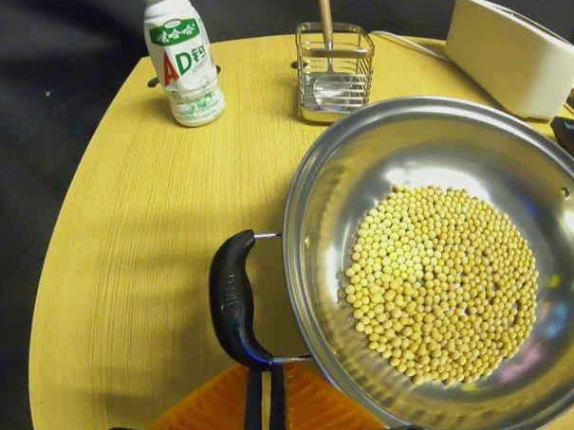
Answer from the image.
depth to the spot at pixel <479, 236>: 21.7 cm
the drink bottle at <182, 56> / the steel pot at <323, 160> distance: 19.5 cm
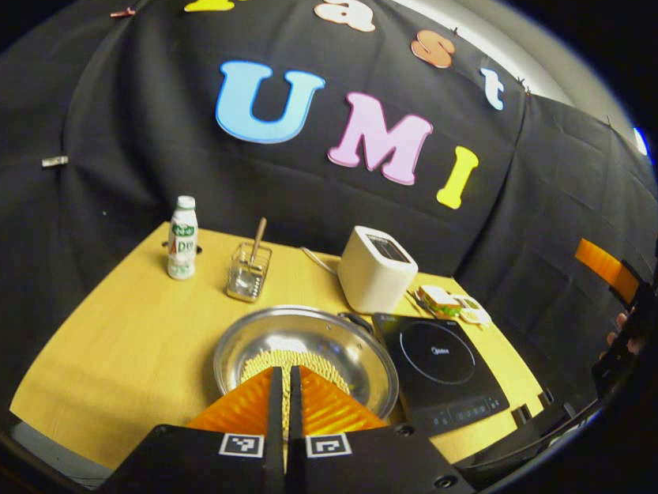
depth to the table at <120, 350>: 25.6 cm
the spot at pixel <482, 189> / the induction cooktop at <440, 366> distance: 97.0 cm
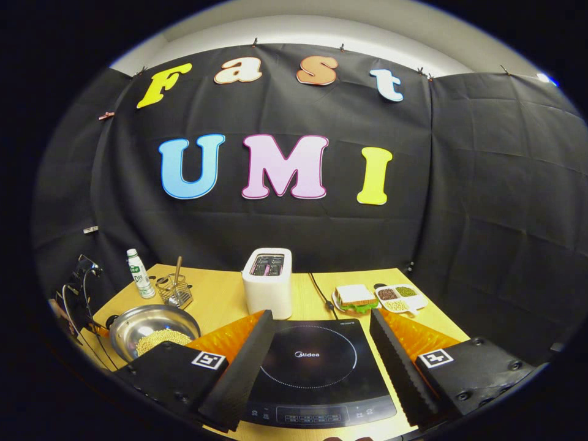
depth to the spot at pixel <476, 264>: 60.6 cm
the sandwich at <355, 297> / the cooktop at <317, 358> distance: 26.6 cm
